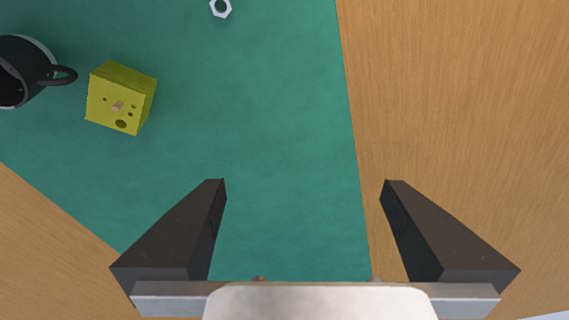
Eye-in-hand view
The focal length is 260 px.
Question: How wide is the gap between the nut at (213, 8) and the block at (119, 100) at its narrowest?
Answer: 140 mm

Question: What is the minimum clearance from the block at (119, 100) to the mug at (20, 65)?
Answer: 21 mm

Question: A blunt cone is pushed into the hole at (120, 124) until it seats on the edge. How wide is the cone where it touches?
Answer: 16 mm

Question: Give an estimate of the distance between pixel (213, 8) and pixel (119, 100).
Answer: 184 mm

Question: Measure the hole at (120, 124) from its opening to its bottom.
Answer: 16 mm

